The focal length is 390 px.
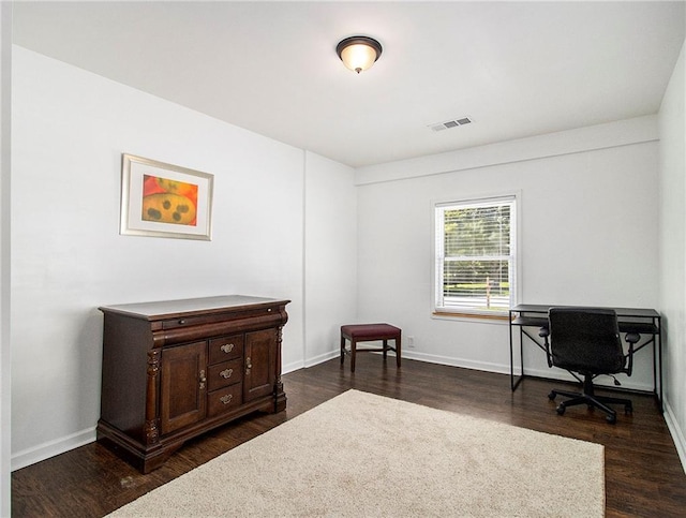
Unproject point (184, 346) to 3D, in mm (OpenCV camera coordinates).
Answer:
(-1066, 593, 2631)

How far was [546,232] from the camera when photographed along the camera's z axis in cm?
424

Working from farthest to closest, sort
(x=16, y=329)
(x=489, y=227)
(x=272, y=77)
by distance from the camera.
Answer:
(x=489, y=227) → (x=272, y=77) → (x=16, y=329)

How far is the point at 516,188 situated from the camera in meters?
4.43

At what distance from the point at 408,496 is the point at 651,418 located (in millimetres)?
2344

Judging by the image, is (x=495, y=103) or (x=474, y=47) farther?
(x=495, y=103)

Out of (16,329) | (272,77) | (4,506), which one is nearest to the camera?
(4,506)

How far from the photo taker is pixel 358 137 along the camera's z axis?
4.29 m

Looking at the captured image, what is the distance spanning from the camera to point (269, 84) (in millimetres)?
3000

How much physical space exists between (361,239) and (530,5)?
3.79 meters

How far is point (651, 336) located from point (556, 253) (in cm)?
111

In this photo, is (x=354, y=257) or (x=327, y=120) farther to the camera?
(x=354, y=257)

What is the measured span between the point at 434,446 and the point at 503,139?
3351 millimetres

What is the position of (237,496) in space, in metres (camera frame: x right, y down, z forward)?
(-0.56, 1.26, 2.07)

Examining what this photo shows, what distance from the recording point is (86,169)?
109 inches

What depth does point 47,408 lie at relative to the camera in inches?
101

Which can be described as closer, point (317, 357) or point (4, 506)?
point (4, 506)

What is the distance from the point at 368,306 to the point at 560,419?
2882 millimetres

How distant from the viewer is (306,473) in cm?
229

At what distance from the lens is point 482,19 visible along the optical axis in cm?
221

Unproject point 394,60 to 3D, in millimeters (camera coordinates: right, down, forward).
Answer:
(352, -1342, 2639)

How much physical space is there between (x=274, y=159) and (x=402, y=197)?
6.00 feet

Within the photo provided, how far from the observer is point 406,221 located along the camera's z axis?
17.2 ft
